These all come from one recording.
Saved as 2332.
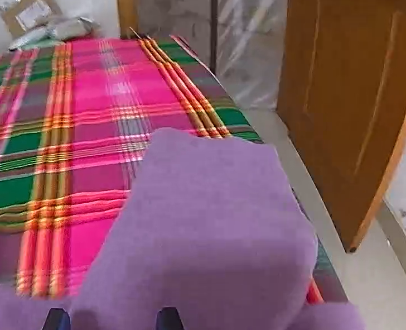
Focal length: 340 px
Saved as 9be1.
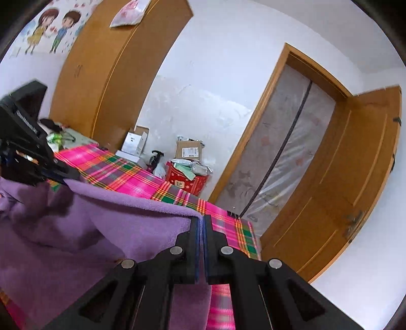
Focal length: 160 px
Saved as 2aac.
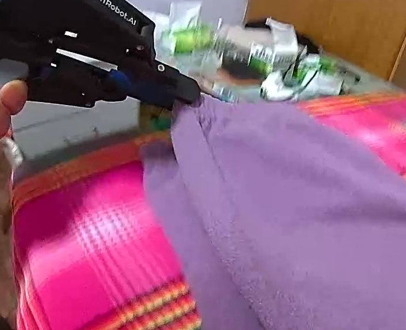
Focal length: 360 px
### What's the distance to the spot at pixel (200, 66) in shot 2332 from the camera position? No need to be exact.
Roughly 491 millimeters.

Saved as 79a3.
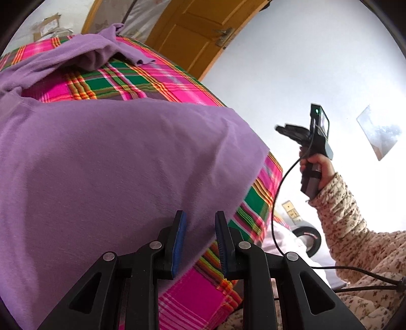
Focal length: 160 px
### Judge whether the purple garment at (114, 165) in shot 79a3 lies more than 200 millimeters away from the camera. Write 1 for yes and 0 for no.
0

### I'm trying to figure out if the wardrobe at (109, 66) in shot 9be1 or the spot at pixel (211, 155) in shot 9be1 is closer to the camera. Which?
The wardrobe at (109, 66) in shot 9be1.

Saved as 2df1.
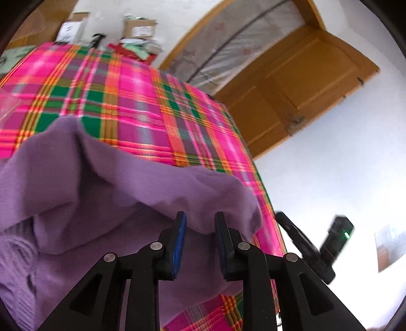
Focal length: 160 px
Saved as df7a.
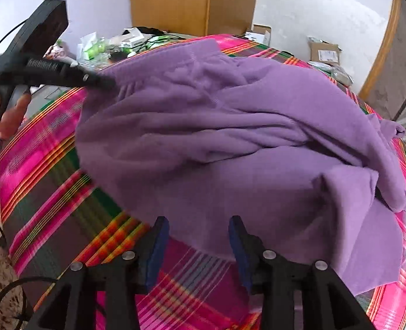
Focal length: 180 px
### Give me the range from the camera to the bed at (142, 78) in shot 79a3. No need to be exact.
Roughly 228 millimeters.

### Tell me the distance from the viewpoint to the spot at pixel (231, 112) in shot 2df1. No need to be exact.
Roughly 1503 millimeters.

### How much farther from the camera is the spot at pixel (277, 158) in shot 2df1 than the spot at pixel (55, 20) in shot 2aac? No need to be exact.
1130 millimeters.

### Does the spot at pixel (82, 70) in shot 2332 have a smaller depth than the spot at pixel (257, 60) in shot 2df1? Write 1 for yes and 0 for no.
1

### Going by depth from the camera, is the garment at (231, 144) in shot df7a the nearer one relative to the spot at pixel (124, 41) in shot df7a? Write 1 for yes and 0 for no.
1

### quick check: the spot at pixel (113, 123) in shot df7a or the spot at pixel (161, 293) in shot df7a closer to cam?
The spot at pixel (161, 293) in shot df7a.

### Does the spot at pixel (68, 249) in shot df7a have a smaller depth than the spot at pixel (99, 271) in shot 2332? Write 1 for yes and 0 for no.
1

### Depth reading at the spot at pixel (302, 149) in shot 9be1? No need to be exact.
Roughly 1405 millimeters.

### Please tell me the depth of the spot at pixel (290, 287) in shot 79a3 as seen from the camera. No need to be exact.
Roughly 49 millimeters.

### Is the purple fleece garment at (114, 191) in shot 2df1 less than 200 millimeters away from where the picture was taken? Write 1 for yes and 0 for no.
1

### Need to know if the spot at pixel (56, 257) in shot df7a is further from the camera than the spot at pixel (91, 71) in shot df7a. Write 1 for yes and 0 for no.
0

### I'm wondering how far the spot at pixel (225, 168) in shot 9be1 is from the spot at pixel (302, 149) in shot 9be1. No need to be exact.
Roughly 905 millimeters.

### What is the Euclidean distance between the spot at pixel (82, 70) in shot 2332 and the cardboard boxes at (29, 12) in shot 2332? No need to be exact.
Roughly 890 millimeters.

